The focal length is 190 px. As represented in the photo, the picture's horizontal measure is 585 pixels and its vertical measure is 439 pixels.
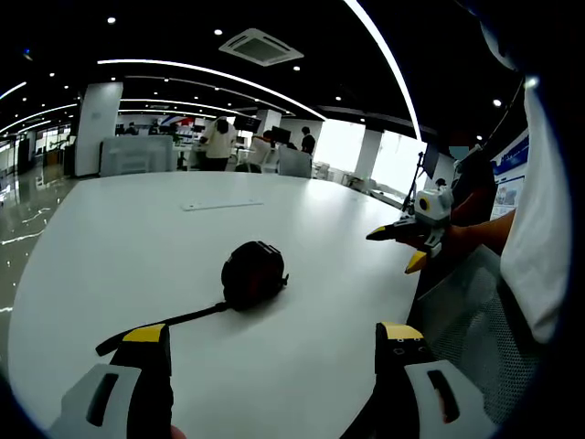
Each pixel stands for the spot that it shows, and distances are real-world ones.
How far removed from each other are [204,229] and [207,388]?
1.153ft

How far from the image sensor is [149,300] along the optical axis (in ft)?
0.685

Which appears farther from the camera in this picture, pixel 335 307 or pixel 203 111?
pixel 203 111

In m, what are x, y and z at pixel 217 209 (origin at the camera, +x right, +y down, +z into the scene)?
(-0.193, -0.066, 0.555)

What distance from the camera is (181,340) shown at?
176mm

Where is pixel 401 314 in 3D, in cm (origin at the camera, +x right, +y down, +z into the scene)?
(22.8, 15.6, 29.2)

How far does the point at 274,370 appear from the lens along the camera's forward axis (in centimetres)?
17.3

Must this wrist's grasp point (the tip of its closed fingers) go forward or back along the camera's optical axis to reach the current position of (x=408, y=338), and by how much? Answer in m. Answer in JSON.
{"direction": "back", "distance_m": 0.043}

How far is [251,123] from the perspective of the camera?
427.7 cm

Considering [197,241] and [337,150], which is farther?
[337,150]

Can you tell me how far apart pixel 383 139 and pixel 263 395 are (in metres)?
6.373

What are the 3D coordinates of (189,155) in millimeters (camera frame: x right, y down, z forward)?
(-1855, -1556, 3375)

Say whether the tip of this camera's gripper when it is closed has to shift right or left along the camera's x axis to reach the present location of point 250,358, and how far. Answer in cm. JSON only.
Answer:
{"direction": "left", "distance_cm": 3.8}

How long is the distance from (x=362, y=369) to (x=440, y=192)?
1.118 ft

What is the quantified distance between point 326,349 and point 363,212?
909 mm

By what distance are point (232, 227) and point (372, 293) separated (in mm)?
355

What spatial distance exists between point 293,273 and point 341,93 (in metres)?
5.302

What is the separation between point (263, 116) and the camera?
243.44 inches

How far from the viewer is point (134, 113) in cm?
430.9

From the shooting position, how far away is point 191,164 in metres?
3.414

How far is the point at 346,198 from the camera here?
1247mm

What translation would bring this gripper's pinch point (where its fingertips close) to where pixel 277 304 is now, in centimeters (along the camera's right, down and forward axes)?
(-1.0, 4.8, 15.8)

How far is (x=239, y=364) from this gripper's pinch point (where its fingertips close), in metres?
0.113

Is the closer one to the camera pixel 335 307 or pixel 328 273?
pixel 335 307

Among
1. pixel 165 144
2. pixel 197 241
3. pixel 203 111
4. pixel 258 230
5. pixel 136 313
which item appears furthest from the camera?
pixel 203 111

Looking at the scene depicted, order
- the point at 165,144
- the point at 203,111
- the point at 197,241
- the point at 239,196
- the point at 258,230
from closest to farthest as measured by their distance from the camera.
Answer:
1. the point at 197,241
2. the point at 258,230
3. the point at 239,196
4. the point at 165,144
5. the point at 203,111

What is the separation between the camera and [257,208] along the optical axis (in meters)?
0.638
